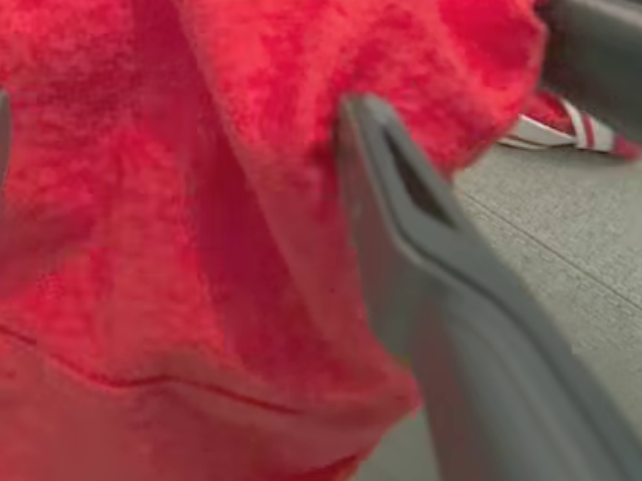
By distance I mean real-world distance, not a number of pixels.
The vector from the spot at (323,137) to the spot at (585,91) has a length of 5cm.
The spot at (585,91) is at a depth of 14cm.
The distance between the lens and the spot at (323,137) is 11cm.
Between the spot at (606,184) and the spot at (248,159), the one more in the foreground is the spot at (248,159).
Measured in 3D, the distance from the spot at (448,116) to the spot at (248,159) is 3cm.
The camera sees the spot at (104,39) at a depth of 11cm.
